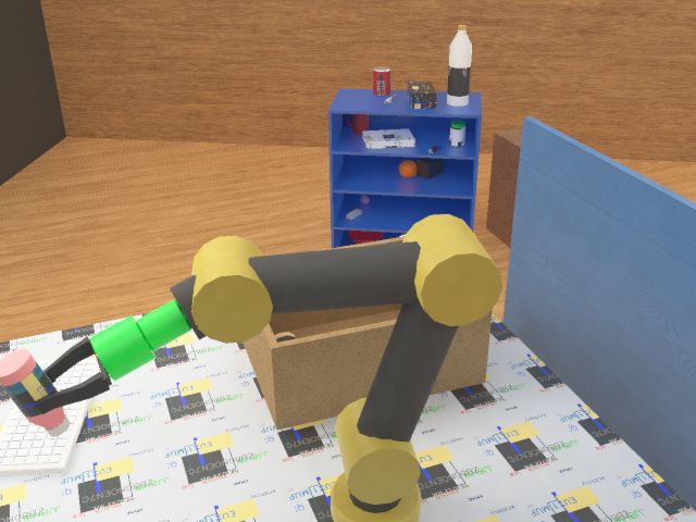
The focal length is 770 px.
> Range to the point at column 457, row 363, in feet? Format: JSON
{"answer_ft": 4.6}
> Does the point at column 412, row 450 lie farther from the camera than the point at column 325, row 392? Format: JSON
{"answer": false}
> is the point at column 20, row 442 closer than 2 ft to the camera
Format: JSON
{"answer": false}
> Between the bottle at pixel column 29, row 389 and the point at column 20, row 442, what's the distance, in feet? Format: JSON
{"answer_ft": 1.3}
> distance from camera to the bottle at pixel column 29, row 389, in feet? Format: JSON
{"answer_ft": 3.1}
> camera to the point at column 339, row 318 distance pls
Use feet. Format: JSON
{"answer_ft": 5.3}
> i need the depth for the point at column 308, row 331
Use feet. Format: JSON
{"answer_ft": 5.2}
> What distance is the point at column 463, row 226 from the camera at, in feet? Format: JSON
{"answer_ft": 3.3}
